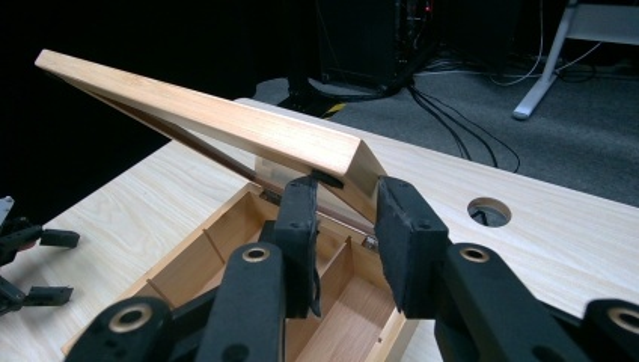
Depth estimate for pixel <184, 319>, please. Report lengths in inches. 2.5 in.
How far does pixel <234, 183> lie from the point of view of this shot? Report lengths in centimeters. 51.3 cm.
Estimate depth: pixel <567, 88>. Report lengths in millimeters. 1595 mm.
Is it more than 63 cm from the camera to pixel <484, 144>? Yep.
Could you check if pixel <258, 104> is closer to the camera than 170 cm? Yep.
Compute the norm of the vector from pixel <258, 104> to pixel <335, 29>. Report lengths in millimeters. 1203 mm.
